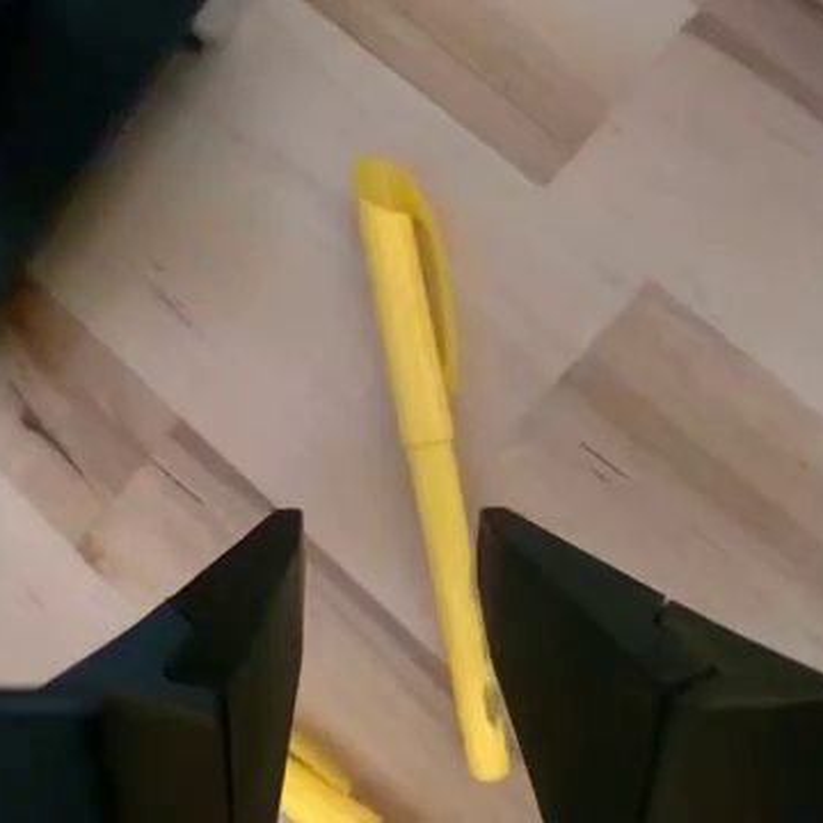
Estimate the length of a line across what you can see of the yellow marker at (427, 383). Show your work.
Actual size ≈ 13.9 cm
Endpoints: (384, 157), (503, 777)
Size in pixels = √((503 - 384)² + (777 - 157)²) = 631 px
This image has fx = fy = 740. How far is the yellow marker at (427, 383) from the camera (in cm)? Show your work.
Depth = focal length · actual size / size in pixels = 740 · 13.9 / 631 = 16.3 cm
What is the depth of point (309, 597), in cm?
17.7
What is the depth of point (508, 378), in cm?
16.3
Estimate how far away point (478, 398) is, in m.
0.164
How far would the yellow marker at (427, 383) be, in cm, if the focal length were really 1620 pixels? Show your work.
Depth = focal length · actual size / size in pixels = 1620 · 13.9 / 631 = 35.7 cm
